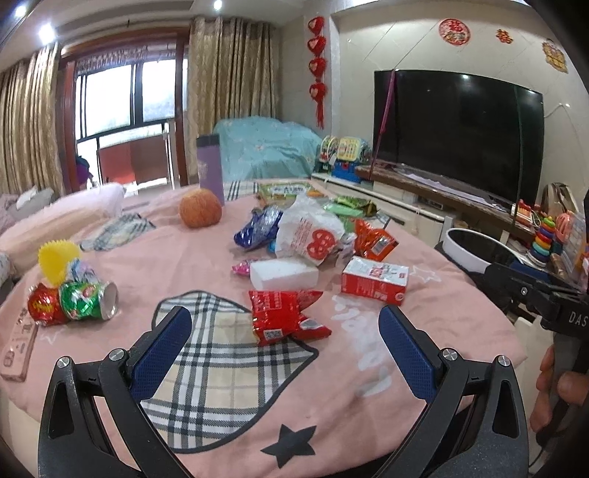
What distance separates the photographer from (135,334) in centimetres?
20.5

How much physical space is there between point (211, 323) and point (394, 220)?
1.335 m

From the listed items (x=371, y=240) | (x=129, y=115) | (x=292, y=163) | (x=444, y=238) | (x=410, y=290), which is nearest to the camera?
(x=410, y=290)

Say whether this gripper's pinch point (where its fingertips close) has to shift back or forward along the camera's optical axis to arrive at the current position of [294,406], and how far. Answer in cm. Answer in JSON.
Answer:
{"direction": "forward", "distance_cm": 2.3}

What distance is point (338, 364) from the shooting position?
0.189 meters

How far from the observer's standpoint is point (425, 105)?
1.036 m

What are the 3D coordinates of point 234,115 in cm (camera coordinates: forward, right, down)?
(224.3, -55.8, -144.4)

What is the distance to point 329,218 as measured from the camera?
315 mm

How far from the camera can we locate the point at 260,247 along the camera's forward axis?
39.3cm

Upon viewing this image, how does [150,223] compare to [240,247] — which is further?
[150,223]

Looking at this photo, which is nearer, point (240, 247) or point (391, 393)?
point (391, 393)

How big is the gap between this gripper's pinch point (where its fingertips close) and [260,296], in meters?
0.086

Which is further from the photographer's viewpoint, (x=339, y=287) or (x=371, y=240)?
(x=371, y=240)

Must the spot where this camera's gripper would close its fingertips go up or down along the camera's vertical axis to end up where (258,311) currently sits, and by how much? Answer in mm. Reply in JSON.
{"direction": "down", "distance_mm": 29}

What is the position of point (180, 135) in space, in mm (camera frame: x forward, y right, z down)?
(2144, -1142, -1195)

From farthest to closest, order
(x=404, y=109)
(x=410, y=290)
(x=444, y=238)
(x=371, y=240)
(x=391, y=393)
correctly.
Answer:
(x=404, y=109)
(x=444, y=238)
(x=371, y=240)
(x=410, y=290)
(x=391, y=393)

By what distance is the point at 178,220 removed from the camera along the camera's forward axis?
1.608 feet

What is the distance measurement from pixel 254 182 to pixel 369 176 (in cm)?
96.0

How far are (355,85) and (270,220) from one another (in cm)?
191.7

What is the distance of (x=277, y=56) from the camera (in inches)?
84.59

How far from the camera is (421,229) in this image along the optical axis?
1.162 m

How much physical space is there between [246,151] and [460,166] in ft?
5.360

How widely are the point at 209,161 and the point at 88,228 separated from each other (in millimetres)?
378

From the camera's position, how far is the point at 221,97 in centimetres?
205.6

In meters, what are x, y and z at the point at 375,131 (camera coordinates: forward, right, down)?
(1.398, 0.658, -0.803)

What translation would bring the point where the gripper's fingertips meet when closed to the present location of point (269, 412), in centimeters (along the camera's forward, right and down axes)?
(1.8, -1.1, 10.5)

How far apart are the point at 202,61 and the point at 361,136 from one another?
6.022 ft
